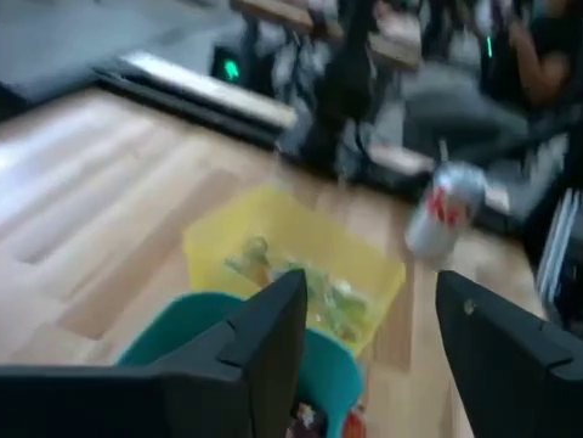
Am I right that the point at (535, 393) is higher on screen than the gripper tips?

No

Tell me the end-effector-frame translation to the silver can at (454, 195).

Right: 12.2 cm, then down: 7.2 cm, then forward: 34.6 cm

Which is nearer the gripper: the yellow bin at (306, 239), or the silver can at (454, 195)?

The yellow bin

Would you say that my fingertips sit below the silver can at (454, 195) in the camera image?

Yes

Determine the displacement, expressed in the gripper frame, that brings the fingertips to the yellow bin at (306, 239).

Left: 4.8 cm, then down: 10.9 cm, then forward: 30.2 cm

